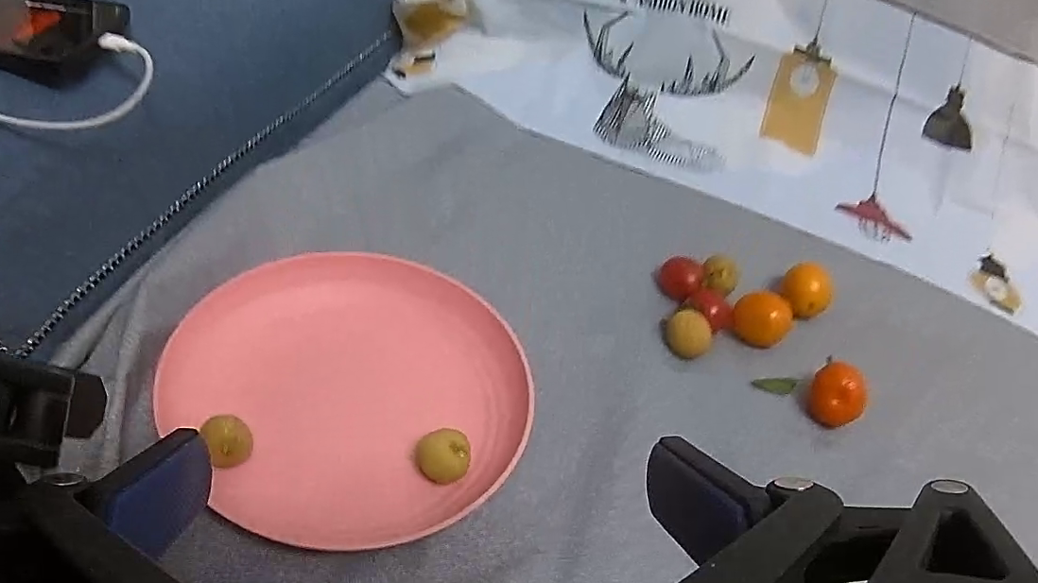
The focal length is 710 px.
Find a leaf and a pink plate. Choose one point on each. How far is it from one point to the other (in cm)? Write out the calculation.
Leaf: at (774, 386), depth ≈ 40.9 cm
Pink plate: at (342, 339), depth ≈ 40.7 cm
Offset in the image plane ≈ 27.1 cm
Depth offset = 40.9 - 40.7 = 0.2 cm
Straight-line distance = sqrt(offset in the image plane^2 + depth offset^2) = sqrt(27.1^2 + 0.2^2) = 27.1 cm
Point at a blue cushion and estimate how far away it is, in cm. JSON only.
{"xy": [134, 132], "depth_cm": 38.5}
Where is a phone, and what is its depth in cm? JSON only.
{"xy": [10, 23], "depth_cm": 34.7}
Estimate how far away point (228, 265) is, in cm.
42.6
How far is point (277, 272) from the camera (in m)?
0.418
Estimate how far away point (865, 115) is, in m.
0.599
